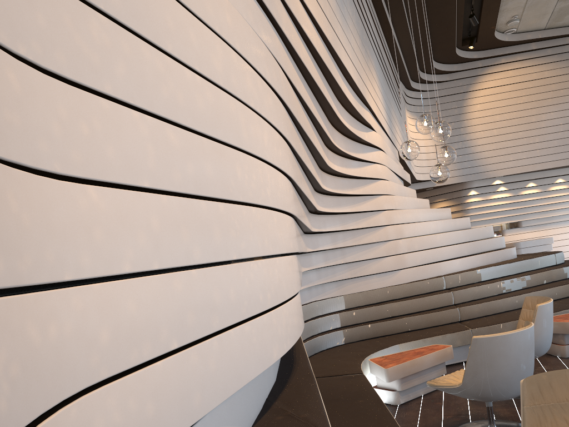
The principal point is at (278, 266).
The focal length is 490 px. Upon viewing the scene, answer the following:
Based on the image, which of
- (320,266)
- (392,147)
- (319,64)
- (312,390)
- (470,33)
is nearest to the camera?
(312,390)

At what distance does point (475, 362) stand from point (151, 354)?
2648 millimetres

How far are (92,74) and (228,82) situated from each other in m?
0.71

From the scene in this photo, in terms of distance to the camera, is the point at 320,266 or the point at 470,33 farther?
the point at 470,33

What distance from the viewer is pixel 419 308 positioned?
574 cm

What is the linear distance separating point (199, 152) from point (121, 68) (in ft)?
1.08

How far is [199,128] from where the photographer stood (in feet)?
4.41

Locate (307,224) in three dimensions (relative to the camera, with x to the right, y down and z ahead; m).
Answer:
(0.20, -0.30, 3.52)

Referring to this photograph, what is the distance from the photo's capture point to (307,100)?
3040 mm

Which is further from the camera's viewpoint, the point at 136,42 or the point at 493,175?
the point at 493,175

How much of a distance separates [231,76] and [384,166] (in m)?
4.51

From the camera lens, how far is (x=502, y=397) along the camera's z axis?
124 inches

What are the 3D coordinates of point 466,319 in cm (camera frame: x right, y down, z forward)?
(220, 62, 576)

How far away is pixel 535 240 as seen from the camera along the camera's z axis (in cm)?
1303

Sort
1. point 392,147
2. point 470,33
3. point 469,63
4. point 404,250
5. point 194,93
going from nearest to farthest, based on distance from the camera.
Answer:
point 194,93 → point 404,250 → point 392,147 → point 470,33 → point 469,63

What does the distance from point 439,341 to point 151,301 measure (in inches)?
184

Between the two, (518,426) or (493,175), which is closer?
(518,426)

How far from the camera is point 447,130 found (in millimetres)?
3930

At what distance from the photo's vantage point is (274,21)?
2.30 meters

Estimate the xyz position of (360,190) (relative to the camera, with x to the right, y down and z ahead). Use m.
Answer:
(0.89, -0.83, 5.36)

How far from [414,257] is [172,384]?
5307 mm

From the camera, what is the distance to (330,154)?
4.46m

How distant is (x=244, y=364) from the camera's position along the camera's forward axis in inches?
55.6
